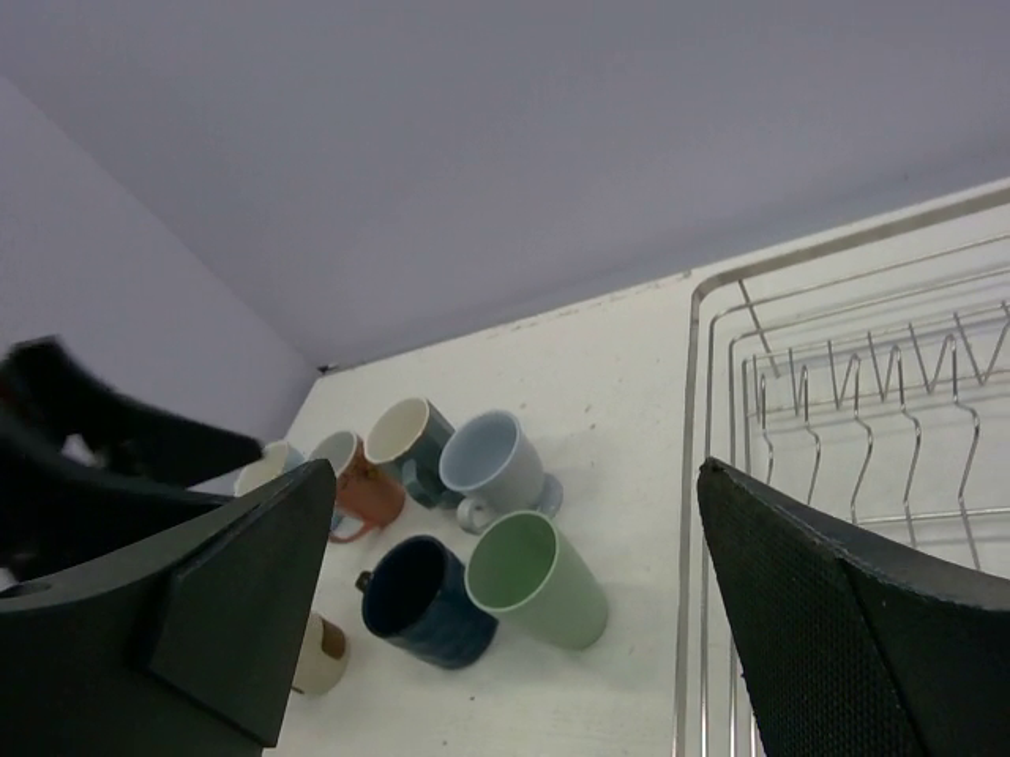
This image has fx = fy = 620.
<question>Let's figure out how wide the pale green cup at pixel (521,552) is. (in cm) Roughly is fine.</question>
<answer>That'd be about 7 cm.</answer>
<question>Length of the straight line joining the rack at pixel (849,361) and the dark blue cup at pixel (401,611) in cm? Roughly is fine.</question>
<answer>They're about 44 cm apart.</answer>
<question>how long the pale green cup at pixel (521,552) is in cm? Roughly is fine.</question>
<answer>Probably 11 cm.</answer>
